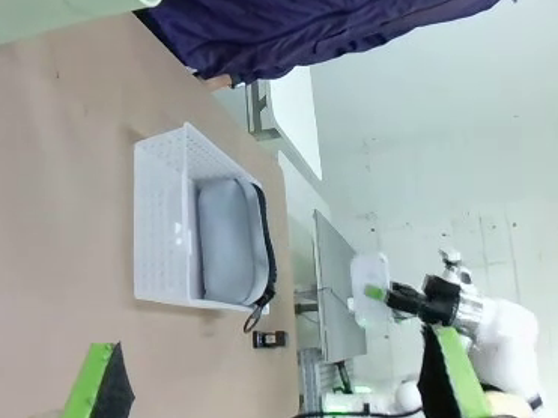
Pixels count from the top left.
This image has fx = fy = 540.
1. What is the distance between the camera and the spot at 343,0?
72.6 cm.
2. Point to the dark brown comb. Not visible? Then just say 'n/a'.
n/a
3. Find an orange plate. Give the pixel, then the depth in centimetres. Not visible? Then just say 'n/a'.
n/a
